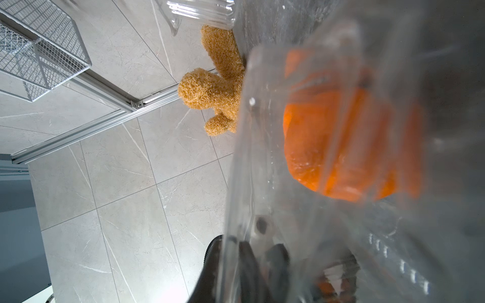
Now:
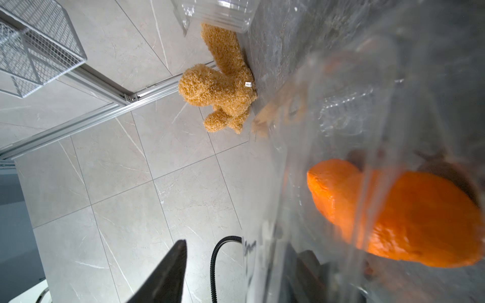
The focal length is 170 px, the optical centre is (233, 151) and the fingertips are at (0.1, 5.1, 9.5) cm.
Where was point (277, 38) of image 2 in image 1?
[270, 39]
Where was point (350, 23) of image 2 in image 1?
[331, 13]
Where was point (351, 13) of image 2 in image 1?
[330, 3]
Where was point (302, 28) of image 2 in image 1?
[290, 25]
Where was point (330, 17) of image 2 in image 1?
[313, 10]
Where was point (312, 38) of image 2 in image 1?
[299, 33]
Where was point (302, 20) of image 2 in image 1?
[290, 17]
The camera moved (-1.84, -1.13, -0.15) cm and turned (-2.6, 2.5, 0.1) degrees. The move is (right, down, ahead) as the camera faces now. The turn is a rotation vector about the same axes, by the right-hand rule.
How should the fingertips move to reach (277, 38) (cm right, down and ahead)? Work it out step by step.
Same point in image 1: (270, 39)
Lens distortion: small
Without the rotation = (270, 39) rotated by (2.6, -2.5, -0.1) degrees = (263, 29)
Shift in x = 263 - 277 = -14 px
Pixels from centre = 263 - 233 = 30 px
Depth = (focal length · move right - pixels from centre · move ahead) / shift = (170 · (-1.84) - 30 · (-0.15)) / (-14) = (-312.8 - (-4.5)) / (-14) = -308.3 / (-14) = 22.0 cm
Right of the camera ≈ 5.7 cm
Down from the camera ≈ -13.7 cm
Offset = (right, down, depth) - fingertips = (5.7, -13.7, 22.0) - (0.1, 5.1, 9.5) = (5.6, -18.8, 12.5) cm
Would the fingertips close on that exact spot? no
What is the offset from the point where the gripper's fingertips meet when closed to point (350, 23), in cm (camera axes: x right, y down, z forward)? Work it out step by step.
Same point in image 1: (331, 13)
Lens distortion: small
Without the rotation = (331, 13) rotated by (2.6, -2.5, -0.1) degrees = (325, 3)
Shift in x = 325 - 350 = -25 px
Pixels from centre = 325 - 233 = 92 px
Depth = (focal length · move right - pixels from centre · move ahead) / shift = (170 · (-1.84) - 92 · (-0.15)) / (-25) = (-312.8 - (-13.8)) / (-25) = -299 / (-25) = 12.0 cm
Right of the camera ≈ 8.3 cm
Down from the camera ≈ -8.5 cm
Offset = (right, down, depth) - fingertips = (8.3, -8.5, 12.0) - (0.1, 5.1, 9.5) = (8.2, -13.6, 2.5) cm
Would the fingertips close on that exact spot? no
